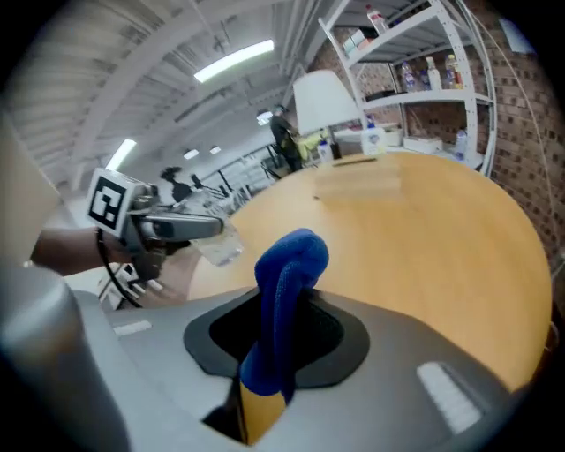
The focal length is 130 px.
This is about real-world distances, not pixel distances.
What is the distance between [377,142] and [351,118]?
0.598 feet

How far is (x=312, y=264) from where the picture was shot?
9.6 centimetres

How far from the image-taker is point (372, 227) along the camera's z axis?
237 millimetres

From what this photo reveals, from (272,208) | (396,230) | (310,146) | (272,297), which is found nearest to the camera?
(272,297)

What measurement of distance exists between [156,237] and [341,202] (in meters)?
0.383

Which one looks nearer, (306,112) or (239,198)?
(306,112)

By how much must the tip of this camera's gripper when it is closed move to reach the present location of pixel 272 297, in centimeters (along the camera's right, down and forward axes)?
(0.1, 0.3, -1.5)

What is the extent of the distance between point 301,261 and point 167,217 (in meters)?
0.148

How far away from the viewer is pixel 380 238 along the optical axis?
209 mm

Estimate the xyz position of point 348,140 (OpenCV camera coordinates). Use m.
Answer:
(0.874, -1.060, 1.457)

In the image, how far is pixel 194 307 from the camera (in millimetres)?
62

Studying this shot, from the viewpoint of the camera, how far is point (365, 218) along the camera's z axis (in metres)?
0.263

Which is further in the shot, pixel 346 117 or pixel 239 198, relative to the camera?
pixel 239 198

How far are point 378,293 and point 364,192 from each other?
0.257 meters

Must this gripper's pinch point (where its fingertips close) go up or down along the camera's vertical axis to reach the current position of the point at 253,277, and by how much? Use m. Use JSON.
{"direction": "down", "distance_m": 0.061}

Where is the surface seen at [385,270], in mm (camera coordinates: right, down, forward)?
(158, 72, 165)

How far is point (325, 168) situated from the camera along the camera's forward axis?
14.61 inches

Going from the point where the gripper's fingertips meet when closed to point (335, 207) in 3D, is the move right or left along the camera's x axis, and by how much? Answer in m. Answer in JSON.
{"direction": "right", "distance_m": 0.152}

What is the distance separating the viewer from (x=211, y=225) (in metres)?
0.148

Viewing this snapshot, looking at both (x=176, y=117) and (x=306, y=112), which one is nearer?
(x=306, y=112)

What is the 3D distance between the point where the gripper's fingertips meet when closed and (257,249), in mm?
233

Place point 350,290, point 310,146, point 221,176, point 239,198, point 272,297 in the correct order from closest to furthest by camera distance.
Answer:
1. point 272,297
2. point 350,290
3. point 310,146
4. point 239,198
5. point 221,176

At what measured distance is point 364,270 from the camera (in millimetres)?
182

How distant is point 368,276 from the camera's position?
171mm

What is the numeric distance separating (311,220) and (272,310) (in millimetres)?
273

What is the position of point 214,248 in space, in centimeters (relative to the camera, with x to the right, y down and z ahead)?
(-9.3, 3.7, 17.7)

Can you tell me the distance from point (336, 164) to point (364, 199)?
0.134m
